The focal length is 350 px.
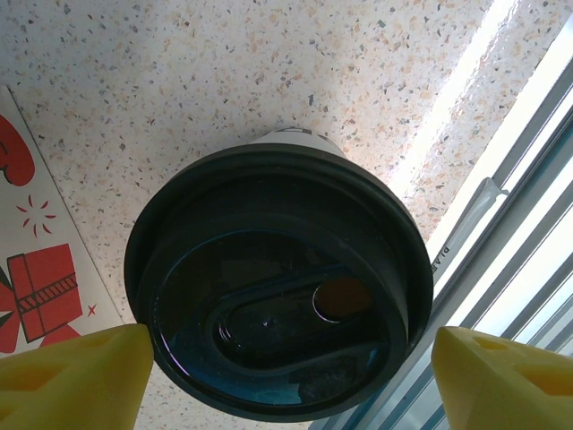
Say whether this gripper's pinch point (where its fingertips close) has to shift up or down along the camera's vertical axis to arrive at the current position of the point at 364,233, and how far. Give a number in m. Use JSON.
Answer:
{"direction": "up", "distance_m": 0.030}

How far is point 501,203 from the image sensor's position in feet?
0.679

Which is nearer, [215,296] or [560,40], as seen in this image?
[215,296]

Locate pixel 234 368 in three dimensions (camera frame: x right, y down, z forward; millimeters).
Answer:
(-14, 42, 95)

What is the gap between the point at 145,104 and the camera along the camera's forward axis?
189 mm

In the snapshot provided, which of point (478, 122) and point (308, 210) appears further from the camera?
point (478, 122)

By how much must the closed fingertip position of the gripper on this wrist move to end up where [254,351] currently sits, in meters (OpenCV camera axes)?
(-0.010, 0.003, 0.002)

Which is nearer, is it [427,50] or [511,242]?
[427,50]

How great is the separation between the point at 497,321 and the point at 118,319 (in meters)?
0.263

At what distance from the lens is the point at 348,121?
18.6 cm

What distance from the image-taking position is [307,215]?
7.6cm

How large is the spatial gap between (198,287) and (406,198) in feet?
0.488

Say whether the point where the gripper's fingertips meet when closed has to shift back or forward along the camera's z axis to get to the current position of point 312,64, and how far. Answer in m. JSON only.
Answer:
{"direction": "forward", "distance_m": 0.083}

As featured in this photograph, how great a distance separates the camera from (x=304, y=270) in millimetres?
82

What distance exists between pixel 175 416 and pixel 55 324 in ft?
0.486

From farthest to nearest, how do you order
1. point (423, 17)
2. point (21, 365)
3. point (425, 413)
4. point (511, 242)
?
point (425, 413), point (511, 242), point (423, 17), point (21, 365)

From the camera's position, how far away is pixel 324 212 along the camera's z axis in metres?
0.078

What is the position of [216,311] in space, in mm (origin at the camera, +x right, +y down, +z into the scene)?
(-18, 24, 88)

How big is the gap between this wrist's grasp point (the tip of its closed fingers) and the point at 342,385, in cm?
2.0

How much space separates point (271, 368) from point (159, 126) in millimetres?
150

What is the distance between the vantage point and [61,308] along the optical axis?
20.4 cm

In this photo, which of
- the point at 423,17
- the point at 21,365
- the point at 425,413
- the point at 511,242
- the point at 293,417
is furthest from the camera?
the point at 425,413

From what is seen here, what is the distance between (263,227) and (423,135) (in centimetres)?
14.3

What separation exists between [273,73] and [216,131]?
4.4 cm

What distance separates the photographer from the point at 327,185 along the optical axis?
85mm

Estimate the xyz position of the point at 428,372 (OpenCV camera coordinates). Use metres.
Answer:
(0.105, 0.116, 0.255)

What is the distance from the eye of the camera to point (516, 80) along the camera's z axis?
17.2cm
